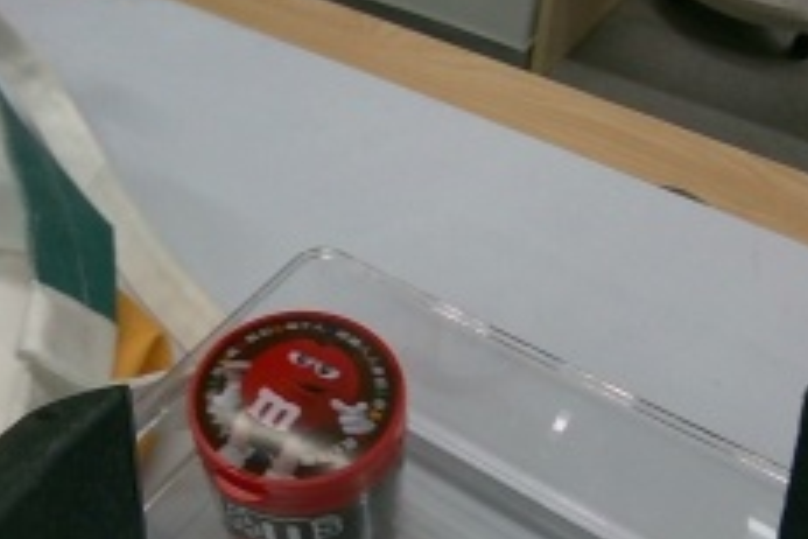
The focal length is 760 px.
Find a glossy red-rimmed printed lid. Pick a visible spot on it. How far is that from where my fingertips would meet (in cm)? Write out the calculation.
Where the fingertips would meet: pixel (457, 414), depth ≈ 11.2 cm
Glossy red-rimmed printed lid: pixel (299, 379), depth ≈ 22.3 cm
Forward = object depth - fingertip depth = 22.3 - 11.2 = 11.1 cm
Right of the fingertips ≈ -3.8 cm
Down from the fingertips ≈ -0.4 cm
Distance = sqrt(forward^2 + right^2 + down^2) = sqrt(11.1^2 + (-3.8)^2 + (-0.4)^2) = 11.7 cm
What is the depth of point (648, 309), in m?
0.354
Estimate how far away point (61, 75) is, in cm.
46.7
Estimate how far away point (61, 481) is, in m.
0.076
